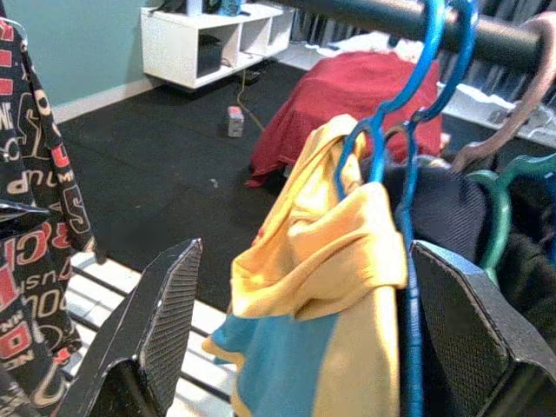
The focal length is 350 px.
Query: Estimate the distance that separates pixel 383,404 and pixel 26,164. Report lengths in centimeters.
Result: 63.4
Query: Distance of pixel 314,268 from the lens? Report lengths in centimeters.
Result: 17.3
Query: From pixel 314,268, how far is pixel 288,279? Report lengths in centimeters.
Result: 2.9
Query: How far away from the viewer does pixel 365,270 sit? Report lengths in centimeters.
Result: 13.9
Query: dist pixel 365,270 to pixel 44,188? Report lengths in centimeters.
Result: 63.2
Query: Could you estimate how far pixel 383,404 is from the camera? Report lengths in centimeters.
Result: 11.8
Query: Which one is farther, camera-wise: pixel 44,188 or pixel 288,279?
Result: pixel 44,188
Query: camera to pixel 26,164 distance pls
Report lengths in centimeters.
Result: 55.8
